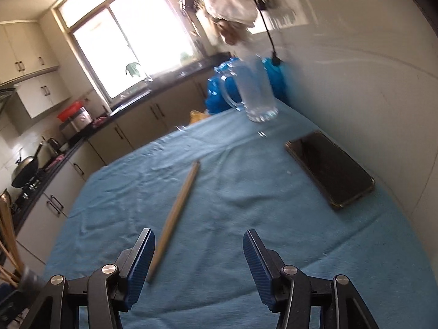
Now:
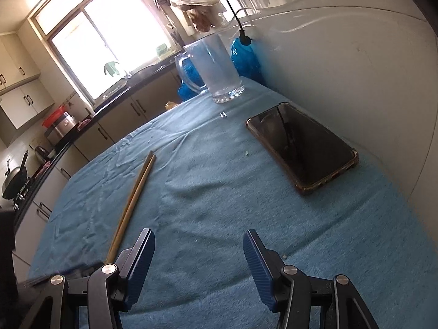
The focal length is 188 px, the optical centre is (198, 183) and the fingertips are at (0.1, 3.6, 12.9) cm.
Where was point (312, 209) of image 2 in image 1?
[342, 221]
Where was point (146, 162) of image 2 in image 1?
[192, 170]
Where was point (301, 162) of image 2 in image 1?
[332, 183]
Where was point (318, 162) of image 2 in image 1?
[345, 184]
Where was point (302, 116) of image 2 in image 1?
[333, 145]
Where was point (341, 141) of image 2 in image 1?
[362, 170]
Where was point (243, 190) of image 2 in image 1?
[289, 203]
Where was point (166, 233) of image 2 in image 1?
[222, 235]
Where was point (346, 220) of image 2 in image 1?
[365, 229]
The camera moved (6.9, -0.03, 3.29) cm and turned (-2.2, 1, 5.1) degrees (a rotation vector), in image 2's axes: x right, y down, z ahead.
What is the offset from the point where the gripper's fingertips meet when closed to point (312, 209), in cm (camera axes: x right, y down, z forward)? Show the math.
Same point in image 1: (342, 221)
Lens distortion: too large to triangulate
Depth by eye ≈ 14.0 cm
Right of the camera ≈ 9.9 cm
Down from the camera ≈ 2.3 cm
Offset = (right, down, depth) − fingertips = (9.9, 2.3, 14.0) − (0.1, 3.6, 12.9) = (9.8, -1.3, 1.1) cm
Would the fingertips close on that exact spot? no
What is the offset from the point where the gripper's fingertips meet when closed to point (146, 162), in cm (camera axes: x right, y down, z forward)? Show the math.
Same point in image 1: (192, 170)
Lens distortion: small
Corrected for the turn = (192, 170) rotated by (2.2, -1, -5.1) degrees = (187, 163)
Disparity in x = 187 − 146 = 41 px
Pixels from centre = 187 − 198 = -11 px
Depth = (focal length × move right − pixels from centre × move ahead) ÷ disparity = (188 × 6.9 − (-11) × 3.29) ÷ 41 = (1297.2 − (-36.19)) ÷ 41 = 1333.39 ÷ 41 = 32.5 cm
Right of the camera ≈ -9.2 cm
Down from the camera ≈ -3.8 cm
Offset = (right, down, depth) − fingertips = (-9.2, -3.8, 32.5) − (0.1, 3.6, 12.9) = (-9.3, -7.4, 19.6) cm
Would the fingertips close on that exact spot? no
